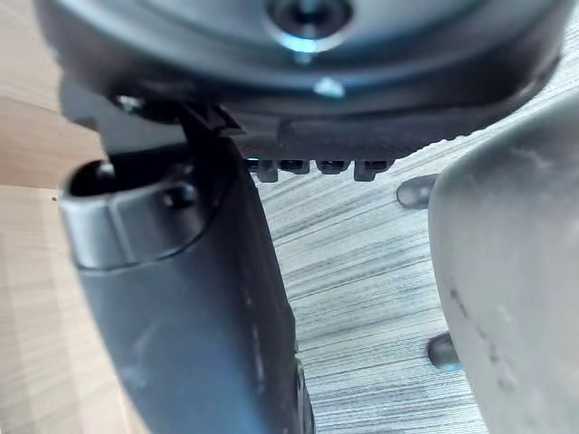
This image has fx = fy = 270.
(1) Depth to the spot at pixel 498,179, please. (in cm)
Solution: Maybe 12.0 cm.
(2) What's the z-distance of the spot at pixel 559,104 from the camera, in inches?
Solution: About 4.0 in.
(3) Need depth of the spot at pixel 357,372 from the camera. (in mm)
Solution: The spot at pixel 357,372 sits about 637 mm away.
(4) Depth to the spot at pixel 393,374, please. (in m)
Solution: The spot at pixel 393,374 sits about 0.606 m away.
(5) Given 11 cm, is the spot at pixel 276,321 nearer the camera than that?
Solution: yes
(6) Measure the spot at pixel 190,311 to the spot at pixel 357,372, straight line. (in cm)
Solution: Around 68.5 cm, point to point.
